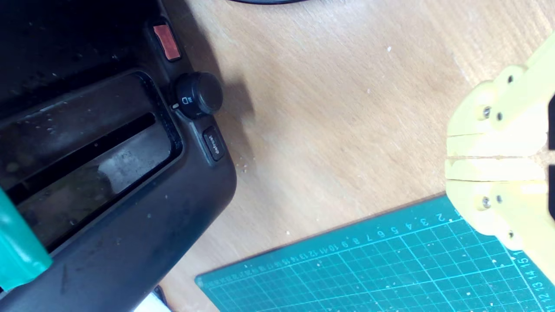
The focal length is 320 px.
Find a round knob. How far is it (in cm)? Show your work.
Position in the image: (199, 91)
Edges: (178, 98), (222, 90)
Apparent span = sqrt((222 - 178)^2 + (98 - 90)^2) = 45 px
True span: about 3.6 cm
Depth = focal length * true span / apparent span = 320 * 3.6 / 45 = 25.6 cm
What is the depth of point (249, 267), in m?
0.438
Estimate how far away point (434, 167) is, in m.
0.265
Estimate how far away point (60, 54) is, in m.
0.182
